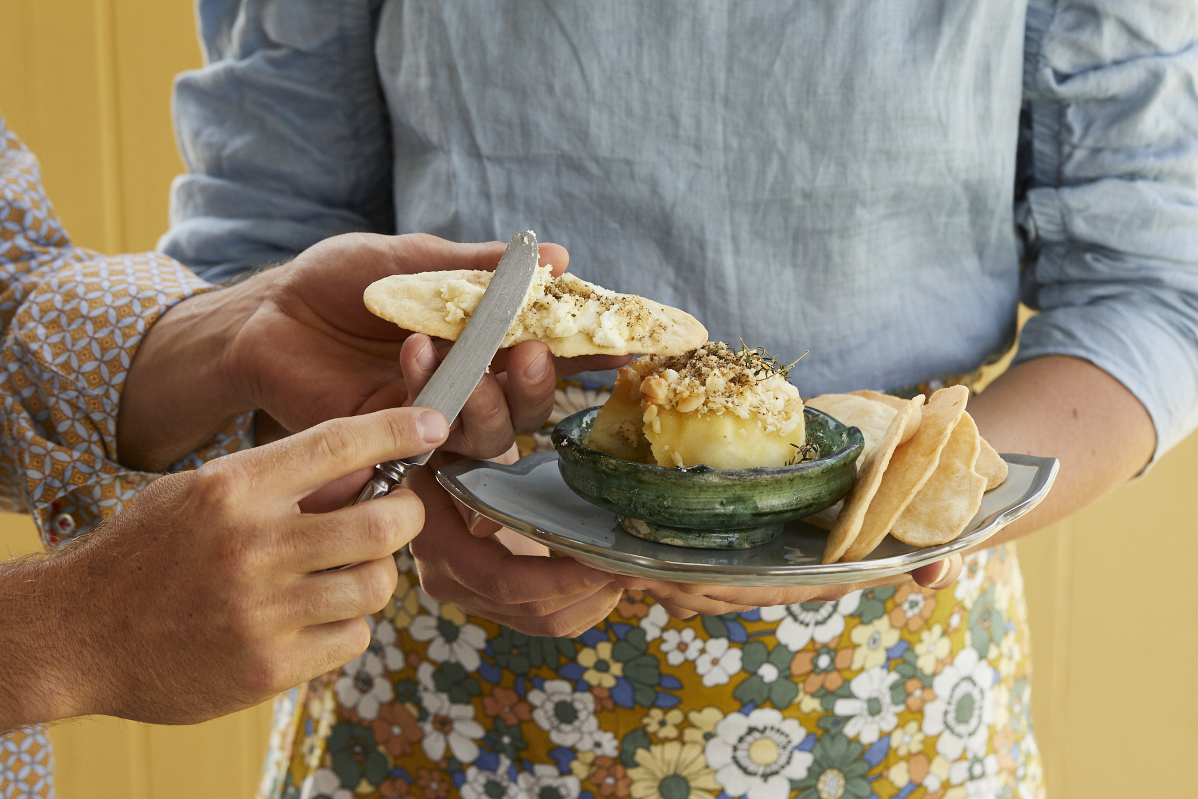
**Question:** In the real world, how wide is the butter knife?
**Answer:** roughly 0.6 inches

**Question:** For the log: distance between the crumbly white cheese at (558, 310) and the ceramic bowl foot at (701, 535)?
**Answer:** roughly 4.3 inches

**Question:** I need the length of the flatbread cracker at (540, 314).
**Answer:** roughly 5.5 inches

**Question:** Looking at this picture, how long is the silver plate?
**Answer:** roughly 8.6 inches

